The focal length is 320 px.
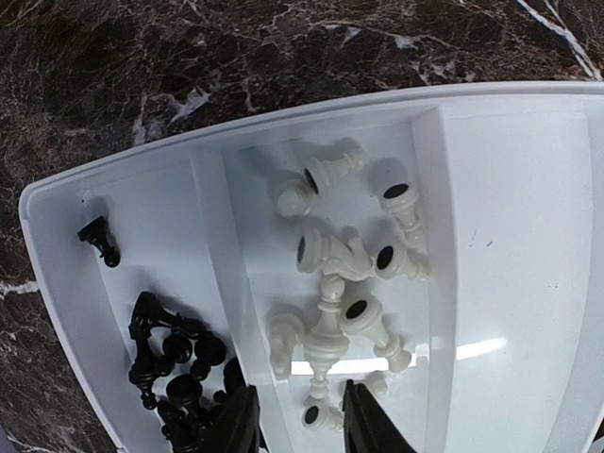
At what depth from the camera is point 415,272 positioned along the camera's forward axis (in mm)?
127

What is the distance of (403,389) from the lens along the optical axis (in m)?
0.143

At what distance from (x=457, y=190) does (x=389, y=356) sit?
78 mm

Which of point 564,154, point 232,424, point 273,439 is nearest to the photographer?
point 232,424

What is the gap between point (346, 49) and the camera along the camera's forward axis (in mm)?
120

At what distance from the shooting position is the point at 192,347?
145 mm

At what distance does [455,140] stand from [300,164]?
0.065 metres

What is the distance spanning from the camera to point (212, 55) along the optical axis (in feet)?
0.408

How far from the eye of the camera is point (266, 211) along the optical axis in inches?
5.15

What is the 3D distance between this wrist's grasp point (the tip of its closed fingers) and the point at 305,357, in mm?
46

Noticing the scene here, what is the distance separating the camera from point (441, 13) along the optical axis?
112 millimetres

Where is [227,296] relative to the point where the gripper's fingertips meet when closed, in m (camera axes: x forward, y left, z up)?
(0.034, 0.029, 0.026)

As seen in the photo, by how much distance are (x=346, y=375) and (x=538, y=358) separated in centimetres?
11.2

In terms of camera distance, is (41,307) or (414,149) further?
(41,307)

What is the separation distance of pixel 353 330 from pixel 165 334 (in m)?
0.090

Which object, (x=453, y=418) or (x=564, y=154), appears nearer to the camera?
(x=564, y=154)

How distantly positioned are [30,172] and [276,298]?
158 millimetres

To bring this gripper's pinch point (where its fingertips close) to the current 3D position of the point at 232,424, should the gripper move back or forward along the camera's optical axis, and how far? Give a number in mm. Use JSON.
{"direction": "back", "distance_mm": 23}

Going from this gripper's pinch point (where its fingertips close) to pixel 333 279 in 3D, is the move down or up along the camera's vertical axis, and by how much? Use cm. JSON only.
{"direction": "up", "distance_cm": 3.3}

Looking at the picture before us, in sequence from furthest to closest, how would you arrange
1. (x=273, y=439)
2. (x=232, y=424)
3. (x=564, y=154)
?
1. (x=273, y=439)
2. (x=564, y=154)
3. (x=232, y=424)

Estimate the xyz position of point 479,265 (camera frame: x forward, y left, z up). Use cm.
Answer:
(12.8, -8.4, -1.7)

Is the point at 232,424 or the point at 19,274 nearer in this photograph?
the point at 232,424

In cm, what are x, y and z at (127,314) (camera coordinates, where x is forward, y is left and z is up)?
(14.7, 8.5, -4.4)

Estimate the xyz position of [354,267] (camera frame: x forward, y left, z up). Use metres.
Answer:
(0.128, -0.024, -0.016)

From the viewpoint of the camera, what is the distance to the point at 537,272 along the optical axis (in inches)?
4.97

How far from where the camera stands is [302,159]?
12.6cm

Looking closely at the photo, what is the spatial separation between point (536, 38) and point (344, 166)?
0.121m
